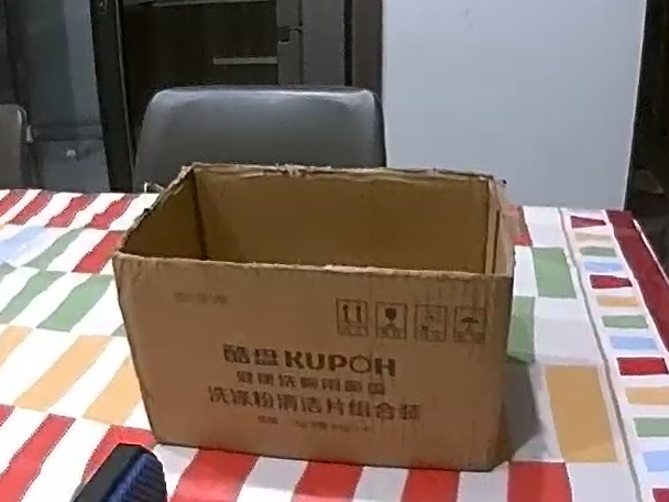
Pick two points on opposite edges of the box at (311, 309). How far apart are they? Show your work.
Actual size: about 20.2 cm
Edges: (308, 458), (315, 170)
Size in pixels = sqrt((315 - 308)^2 + (458 - 170)^2) = 288 px
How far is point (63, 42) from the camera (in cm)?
165.1
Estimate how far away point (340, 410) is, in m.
0.400
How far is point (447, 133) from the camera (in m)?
1.560
